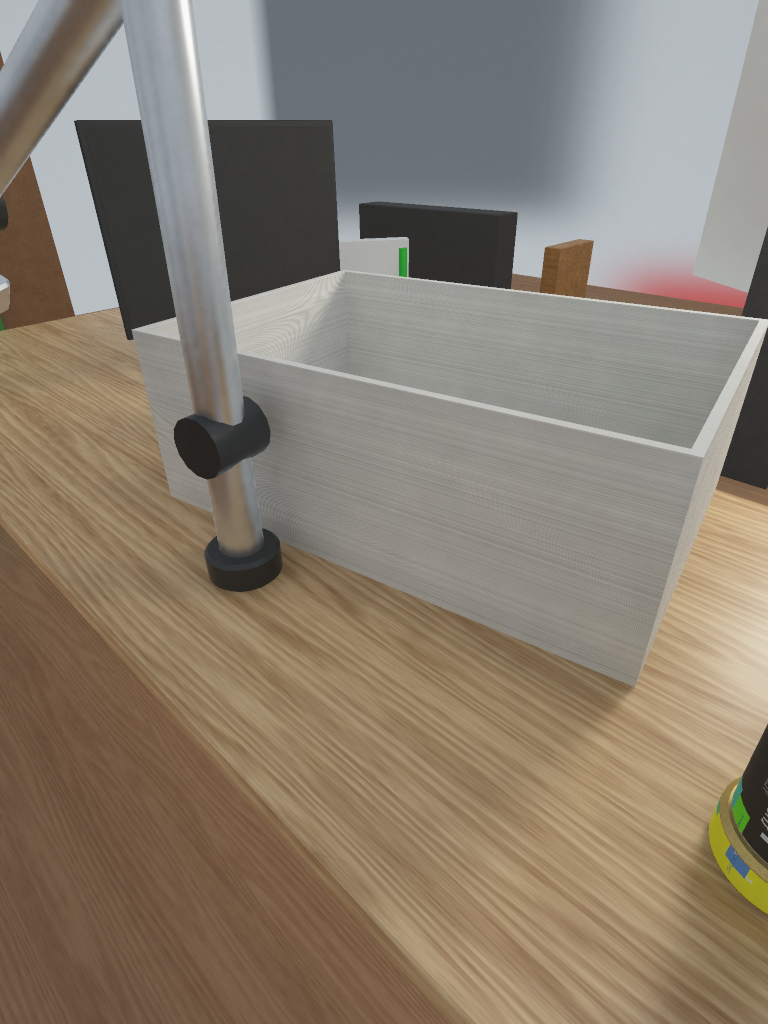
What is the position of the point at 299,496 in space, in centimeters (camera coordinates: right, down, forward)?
(-9.1, -1.7, 65.2)

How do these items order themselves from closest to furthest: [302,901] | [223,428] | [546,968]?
[546,968]
[223,428]
[302,901]

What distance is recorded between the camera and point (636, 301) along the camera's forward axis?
4679 mm

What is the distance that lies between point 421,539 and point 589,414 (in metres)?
0.393

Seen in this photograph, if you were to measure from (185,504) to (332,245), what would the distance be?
75.7cm

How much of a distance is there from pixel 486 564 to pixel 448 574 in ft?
0.153

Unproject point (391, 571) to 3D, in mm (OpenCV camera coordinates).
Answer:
(8, 62, 624)

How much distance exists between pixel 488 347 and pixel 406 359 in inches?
5.75

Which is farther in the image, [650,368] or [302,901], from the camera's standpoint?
[302,901]

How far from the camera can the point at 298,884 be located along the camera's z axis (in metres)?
1.085

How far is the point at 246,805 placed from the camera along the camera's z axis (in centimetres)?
121.5

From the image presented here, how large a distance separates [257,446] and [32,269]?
5.290 feet

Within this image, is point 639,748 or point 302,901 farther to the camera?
point 302,901

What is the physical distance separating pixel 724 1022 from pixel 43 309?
2.107 meters

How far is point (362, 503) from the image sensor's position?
602mm

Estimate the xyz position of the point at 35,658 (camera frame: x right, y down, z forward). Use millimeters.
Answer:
(-906, 381, 1567)

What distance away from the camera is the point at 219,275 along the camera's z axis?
1.593ft

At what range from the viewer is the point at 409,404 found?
514mm

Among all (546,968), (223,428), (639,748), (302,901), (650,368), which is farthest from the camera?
(302,901)

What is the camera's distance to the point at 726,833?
0.377 meters

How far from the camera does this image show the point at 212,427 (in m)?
0.536

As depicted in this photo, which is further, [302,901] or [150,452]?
[302,901]

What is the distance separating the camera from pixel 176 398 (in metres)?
0.697
